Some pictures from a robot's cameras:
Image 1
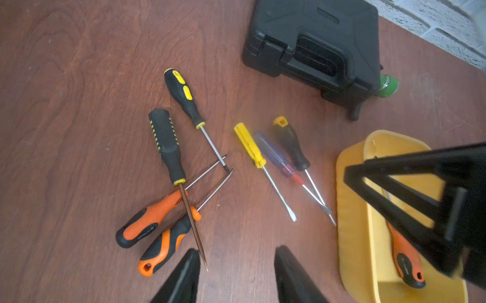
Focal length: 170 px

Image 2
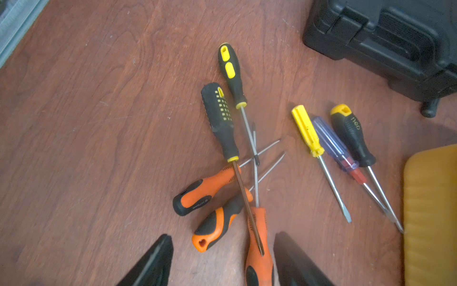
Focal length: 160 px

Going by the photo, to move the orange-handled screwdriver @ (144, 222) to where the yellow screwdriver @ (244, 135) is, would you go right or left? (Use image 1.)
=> right
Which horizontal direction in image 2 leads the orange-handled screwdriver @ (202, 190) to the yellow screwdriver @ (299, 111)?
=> right
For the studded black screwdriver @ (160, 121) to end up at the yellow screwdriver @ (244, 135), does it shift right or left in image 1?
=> right
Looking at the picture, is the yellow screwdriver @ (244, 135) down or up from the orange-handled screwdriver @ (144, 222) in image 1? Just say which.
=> up
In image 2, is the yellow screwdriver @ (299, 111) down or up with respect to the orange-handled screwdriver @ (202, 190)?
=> up
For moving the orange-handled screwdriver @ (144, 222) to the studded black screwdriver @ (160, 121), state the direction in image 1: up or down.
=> up
